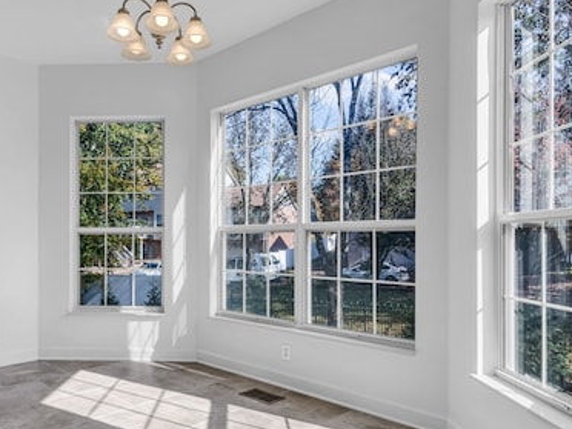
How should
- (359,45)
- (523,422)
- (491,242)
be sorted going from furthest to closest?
1. (359,45)
2. (491,242)
3. (523,422)

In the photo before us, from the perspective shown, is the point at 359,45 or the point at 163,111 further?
the point at 163,111

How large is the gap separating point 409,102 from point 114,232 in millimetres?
2878

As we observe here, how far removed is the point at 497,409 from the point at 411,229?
1194 millimetres

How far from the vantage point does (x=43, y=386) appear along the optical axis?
3546mm

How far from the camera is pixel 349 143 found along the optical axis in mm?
3680

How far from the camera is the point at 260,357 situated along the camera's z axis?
4.02 m

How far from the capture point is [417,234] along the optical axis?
128 inches

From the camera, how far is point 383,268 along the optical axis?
3454mm

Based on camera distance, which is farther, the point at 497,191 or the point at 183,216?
the point at 183,216

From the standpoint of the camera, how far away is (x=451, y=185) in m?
3.09

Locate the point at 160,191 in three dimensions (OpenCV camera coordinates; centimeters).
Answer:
(-124, -22, 463)

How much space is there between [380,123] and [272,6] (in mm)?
1223

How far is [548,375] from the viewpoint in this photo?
2.43 meters

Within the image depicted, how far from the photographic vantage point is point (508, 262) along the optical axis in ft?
9.08

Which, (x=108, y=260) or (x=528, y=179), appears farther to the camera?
(x=108, y=260)

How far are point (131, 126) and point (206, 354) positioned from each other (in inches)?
92.1

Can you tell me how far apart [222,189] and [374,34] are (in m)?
1.83

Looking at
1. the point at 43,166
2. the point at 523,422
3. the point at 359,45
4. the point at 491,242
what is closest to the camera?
the point at 523,422

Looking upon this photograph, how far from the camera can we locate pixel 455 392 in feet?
9.70

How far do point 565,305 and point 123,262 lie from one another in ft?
11.8

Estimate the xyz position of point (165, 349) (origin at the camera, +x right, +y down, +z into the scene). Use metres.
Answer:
(-1.17, 1.31, 4.47)

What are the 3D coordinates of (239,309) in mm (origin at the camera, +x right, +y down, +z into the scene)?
(-440, 875, 4362)
